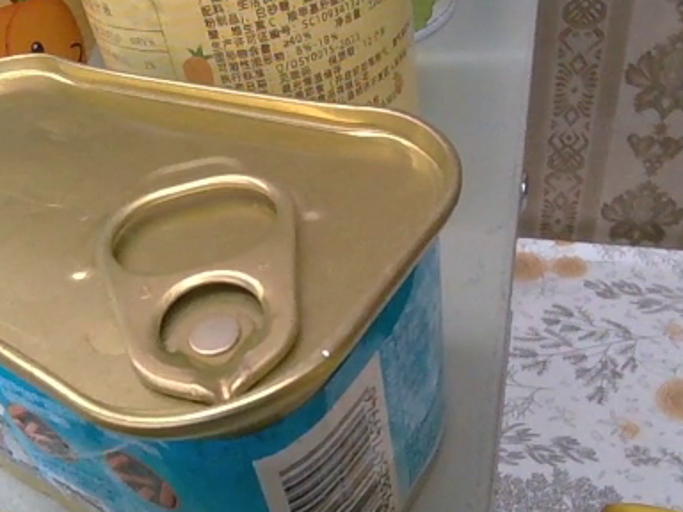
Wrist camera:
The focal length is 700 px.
viewer distance to point (x=146, y=96): 0.104 m.
depth excess of point (x=639, y=413) over the flat gold-topped oblong tin at (x=109, y=262): 0.441 m.
point (x=230, y=306) z distance from camera: 0.069 m.
